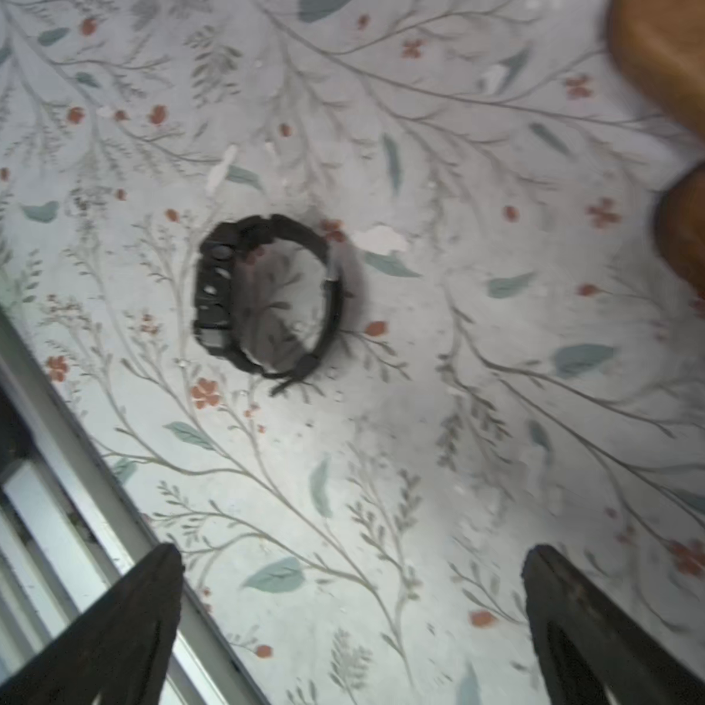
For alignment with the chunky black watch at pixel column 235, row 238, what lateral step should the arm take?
It comes to 5.3 cm to the left.
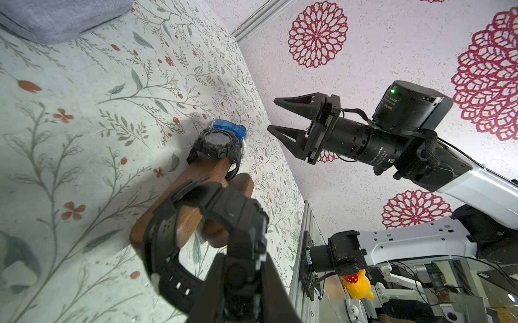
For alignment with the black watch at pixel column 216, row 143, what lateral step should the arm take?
It comes to 3.8 cm to the left.
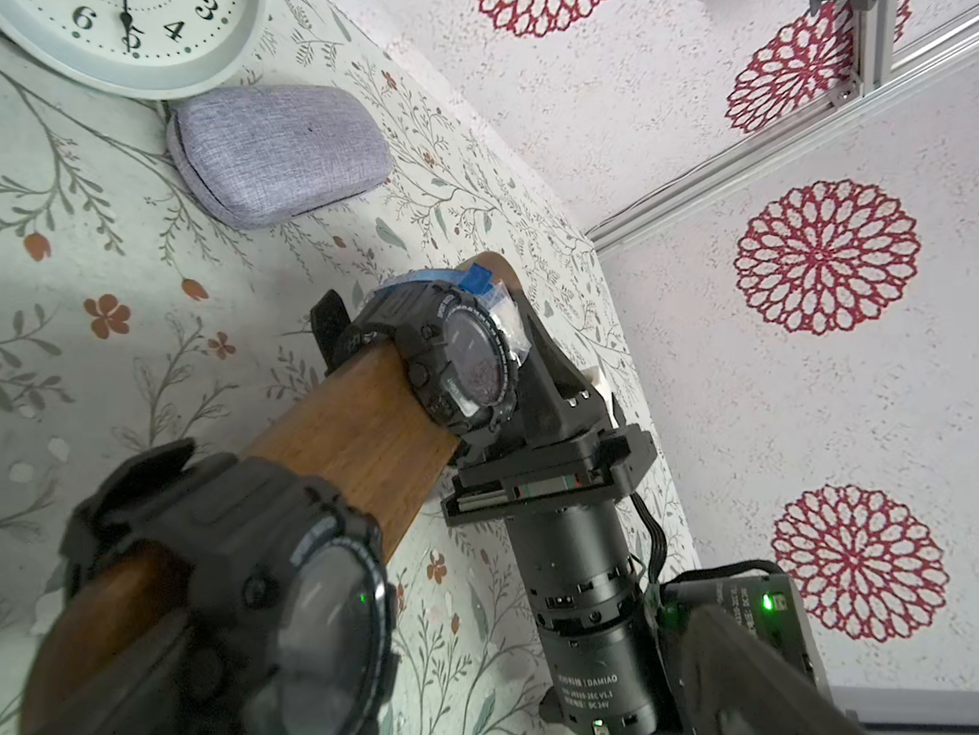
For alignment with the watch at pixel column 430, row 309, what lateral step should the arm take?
It comes to 1.0 cm to the left.
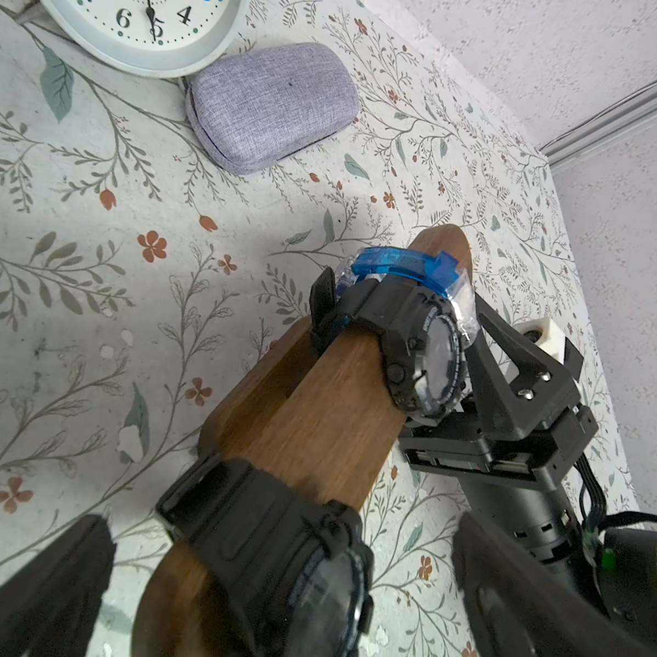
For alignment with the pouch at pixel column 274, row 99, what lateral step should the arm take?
It comes to 1.0 cm to the left.
